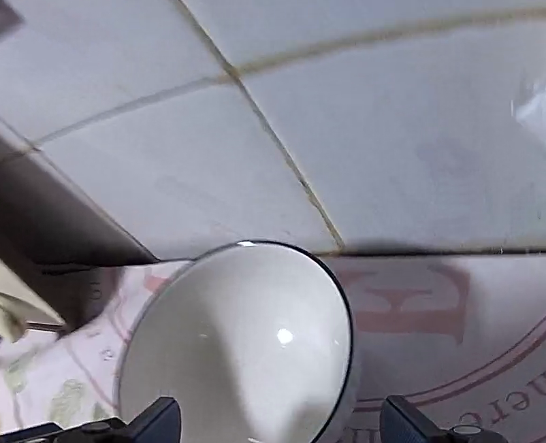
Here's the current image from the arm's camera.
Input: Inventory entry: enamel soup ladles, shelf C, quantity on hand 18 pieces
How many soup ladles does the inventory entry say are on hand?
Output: The entry lists 18 pieces on hand.
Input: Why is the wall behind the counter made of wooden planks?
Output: It isn't wood; it's pale tiles.
Input: Seen from the camera, which is farther off, point (478, 246) or point (137, 214)?
Output: point (137, 214)
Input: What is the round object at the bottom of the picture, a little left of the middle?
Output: A bowl
Input: Distance of point (471, 292) from the lens (inches)?
Output: 9.4 in
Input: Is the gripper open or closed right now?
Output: The gripper is open, with its two fingers apart.
